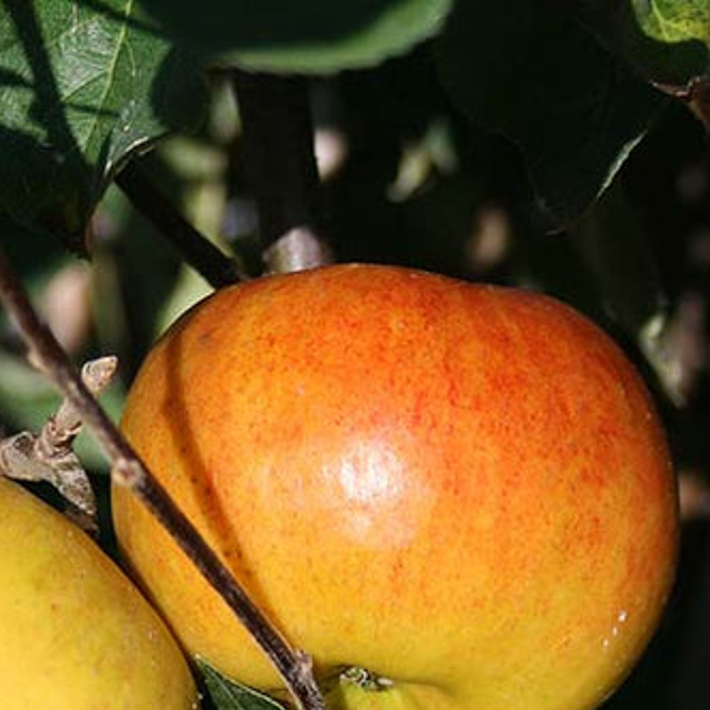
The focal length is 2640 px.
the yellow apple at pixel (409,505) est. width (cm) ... 7
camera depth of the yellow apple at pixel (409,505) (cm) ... 33
